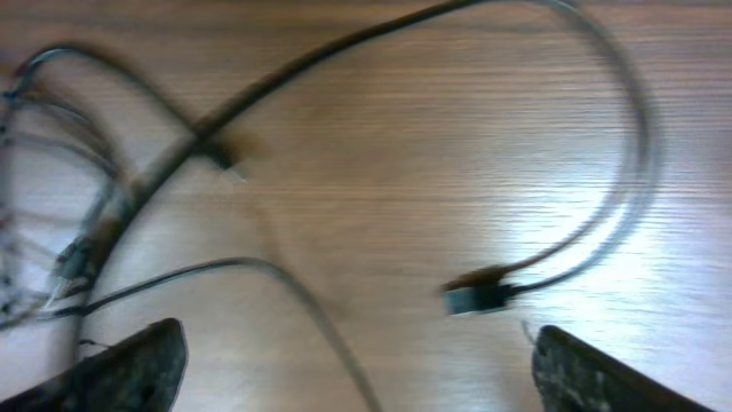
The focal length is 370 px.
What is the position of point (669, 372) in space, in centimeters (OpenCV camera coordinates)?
(16.9, 9.2, 20.2)

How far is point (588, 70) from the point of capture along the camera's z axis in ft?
0.457

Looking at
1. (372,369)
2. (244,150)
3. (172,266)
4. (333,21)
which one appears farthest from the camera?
(372,369)

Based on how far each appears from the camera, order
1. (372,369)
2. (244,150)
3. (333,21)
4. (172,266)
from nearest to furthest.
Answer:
(333,21) < (244,150) < (172,266) < (372,369)

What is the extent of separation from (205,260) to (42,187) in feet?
0.265

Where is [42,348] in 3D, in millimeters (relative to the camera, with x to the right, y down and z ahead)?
(-189, 85, 217)

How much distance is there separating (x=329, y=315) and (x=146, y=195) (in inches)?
4.21

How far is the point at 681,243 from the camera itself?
16.9 centimetres

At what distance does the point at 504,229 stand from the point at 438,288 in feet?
0.145

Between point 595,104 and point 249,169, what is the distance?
0.144 metres

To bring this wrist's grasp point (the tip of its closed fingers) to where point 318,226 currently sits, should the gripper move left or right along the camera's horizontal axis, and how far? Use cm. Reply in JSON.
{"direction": "left", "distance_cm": 2.0}

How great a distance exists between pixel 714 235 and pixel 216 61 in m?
0.228

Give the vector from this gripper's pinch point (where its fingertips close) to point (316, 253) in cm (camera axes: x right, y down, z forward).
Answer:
(-2.2, -1.1, 8.5)

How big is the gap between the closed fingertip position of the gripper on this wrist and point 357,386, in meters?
0.143

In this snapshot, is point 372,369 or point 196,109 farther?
point 372,369

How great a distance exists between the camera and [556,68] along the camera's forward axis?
0.458 feet

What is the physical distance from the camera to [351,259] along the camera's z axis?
181mm

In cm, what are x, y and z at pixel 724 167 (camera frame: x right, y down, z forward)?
(15.0, -1.5, 15.3)

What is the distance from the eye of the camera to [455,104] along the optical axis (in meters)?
0.147

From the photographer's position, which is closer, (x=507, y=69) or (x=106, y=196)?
(x=507, y=69)

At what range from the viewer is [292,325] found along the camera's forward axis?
201 millimetres

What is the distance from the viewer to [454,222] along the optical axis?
0.556ft

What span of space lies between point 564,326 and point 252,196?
0.561ft

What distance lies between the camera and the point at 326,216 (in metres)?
0.171

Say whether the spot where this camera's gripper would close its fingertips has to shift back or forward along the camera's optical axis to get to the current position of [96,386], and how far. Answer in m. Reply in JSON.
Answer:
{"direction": "back", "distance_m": 0.031}

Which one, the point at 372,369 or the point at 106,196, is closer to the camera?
the point at 106,196

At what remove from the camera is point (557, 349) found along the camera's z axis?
3.28 inches
